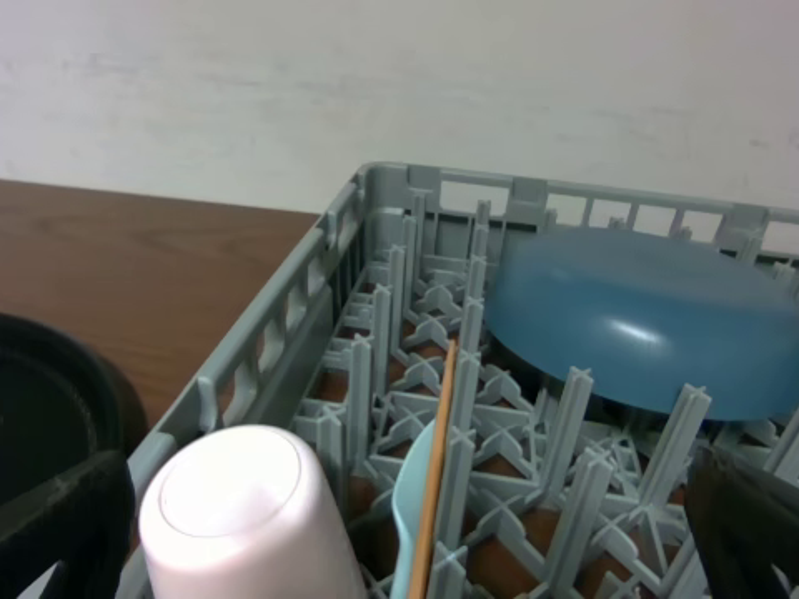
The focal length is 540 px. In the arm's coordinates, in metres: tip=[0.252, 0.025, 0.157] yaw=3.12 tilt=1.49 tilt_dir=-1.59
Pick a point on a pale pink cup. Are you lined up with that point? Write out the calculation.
Pale pink cup: at (240, 521)
Spot straight below the gripper: below the image
Gap right in the image: about -0.047 m
Gap up in the image: about 0.038 m
Image right, in the arm's axes = (cos(yaw), sin(yaw)) = (cos(3.12), sin(3.12)) = (-1.000, 0.022)
Image up, in the arm's axes = (-sin(yaw), cos(yaw)) = (-0.022, -1.000)
Move = gap right * image right + gap up * image up = -0.047 * (-1.000, 0.022) + 0.038 * (-0.022, -1.000) = (0.046, -0.039) m
Target = tip + move = (0.252, 0.025) + (0.046, -0.039) = (0.298, -0.014) m
Length of the move = sqrt(0.046^2 + (-0.039)^2) = 0.060 m
Lined up (within 0.02 m)? 0.060 >= 0.02, so no
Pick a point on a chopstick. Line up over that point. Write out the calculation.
Chopstick: at (425, 541)
Spot straight below the gripper: below the image
Gap right in the image: about 0.010 m
Gap up in the image: about 0.076 m
Image right, in the arm's axes = (cos(yaw), sin(yaw)) = (cos(3.12), sin(3.12)) = (-1.000, 0.022)
Image up, in the arm's axes = (-sin(yaw), cos(yaw)) = (-0.022, -1.000)
Move = gap right * image right + gap up * image up = 0.010 * (-1.000, 0.022) + 0.076 * (-0.022, -1.000) = (-0.012, -0.076) m
Target = tip + move = (0.252, 0.025) + (-0.012, -0.076) = (0.240, -0.051) m
Length of the move = sqrt((-0.012)^2 + (-0.076)^2) = 0.077 m
Lined up already (within 0.02 m)? 0.077 >= 0.02, so no
